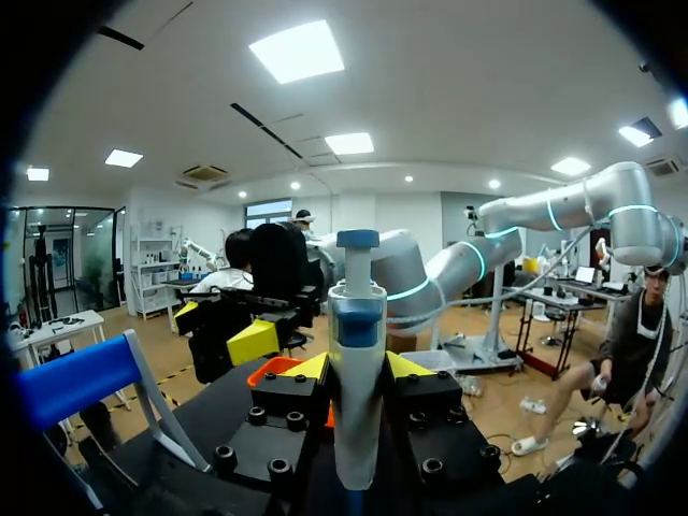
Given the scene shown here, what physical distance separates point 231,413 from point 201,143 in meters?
3.181

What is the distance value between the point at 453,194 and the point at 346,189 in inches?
99.51

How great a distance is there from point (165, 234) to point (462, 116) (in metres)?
5.387

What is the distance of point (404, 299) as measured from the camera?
0.345 m

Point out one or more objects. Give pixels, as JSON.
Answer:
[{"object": "white-and-blue plastic pipette", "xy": [357, 324]}]

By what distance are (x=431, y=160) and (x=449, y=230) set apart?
2.030 meters

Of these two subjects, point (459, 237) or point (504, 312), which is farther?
point (459, 237)

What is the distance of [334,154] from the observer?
128.23 inches

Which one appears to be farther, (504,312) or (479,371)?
(504,312)

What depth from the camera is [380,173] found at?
3.923 metres

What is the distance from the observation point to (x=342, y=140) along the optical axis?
267.3 cm

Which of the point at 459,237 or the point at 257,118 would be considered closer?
the point at 257,118

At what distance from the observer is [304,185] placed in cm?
456.1

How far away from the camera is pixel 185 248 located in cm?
215.0

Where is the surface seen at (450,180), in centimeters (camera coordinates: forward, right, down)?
(401.4, 190.9, -176.3)

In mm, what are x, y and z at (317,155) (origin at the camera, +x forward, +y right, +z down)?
(3245, -584, -1783)

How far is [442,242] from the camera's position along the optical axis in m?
4.972

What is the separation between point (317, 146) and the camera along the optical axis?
2.932 m
